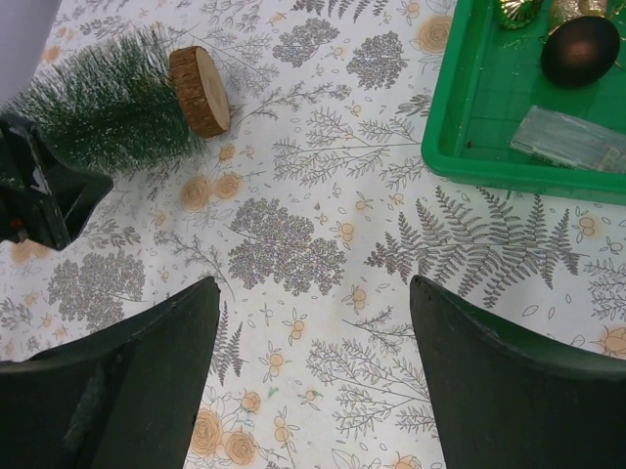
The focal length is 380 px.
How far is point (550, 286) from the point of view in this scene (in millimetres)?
277

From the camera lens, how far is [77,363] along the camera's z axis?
6.8cm

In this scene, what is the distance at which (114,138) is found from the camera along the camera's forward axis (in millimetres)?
393

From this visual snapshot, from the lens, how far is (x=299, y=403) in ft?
1.06

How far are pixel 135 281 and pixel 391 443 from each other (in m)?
0.31

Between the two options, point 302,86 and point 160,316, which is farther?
point 302,86

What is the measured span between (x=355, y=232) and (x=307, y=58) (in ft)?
0.65

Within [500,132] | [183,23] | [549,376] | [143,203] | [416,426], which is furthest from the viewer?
[183,23]

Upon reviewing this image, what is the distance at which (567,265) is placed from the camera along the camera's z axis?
0.904 feet

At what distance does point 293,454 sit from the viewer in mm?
317

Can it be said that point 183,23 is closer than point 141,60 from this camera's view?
No

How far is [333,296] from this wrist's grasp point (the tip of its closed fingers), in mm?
188

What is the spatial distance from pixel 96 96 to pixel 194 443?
35.3cm

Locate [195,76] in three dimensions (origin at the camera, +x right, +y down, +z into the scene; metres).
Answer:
(-0.109, -0.145, 0.340)

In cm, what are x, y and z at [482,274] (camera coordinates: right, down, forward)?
(12.8, 2.7, 29.5)

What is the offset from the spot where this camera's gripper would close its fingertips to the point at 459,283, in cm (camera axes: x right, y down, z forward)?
(11.3, 1.6, 15.1)

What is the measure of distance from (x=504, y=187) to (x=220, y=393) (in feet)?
0.99

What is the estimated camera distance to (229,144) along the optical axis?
16.29 inches

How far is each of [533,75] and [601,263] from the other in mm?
160

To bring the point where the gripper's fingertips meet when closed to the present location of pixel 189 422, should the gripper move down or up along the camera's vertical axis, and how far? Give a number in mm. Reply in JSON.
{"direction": "down", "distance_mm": 36}

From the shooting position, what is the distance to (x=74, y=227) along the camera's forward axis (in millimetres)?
302

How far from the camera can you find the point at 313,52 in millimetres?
400

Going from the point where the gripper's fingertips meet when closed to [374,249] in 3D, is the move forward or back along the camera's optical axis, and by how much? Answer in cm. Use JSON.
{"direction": "forward", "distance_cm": 18.1}

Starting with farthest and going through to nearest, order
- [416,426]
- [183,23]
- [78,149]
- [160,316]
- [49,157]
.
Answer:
1. [183,23]
2. [78,149]
3. [416,426]
4. [49,157]
5. [160,316]

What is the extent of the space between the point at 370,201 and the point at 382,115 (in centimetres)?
8.4

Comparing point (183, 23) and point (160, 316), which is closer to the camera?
point (160, 316)

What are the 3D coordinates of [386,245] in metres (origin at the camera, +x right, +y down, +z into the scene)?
(0.060, 0.006, 0.327)
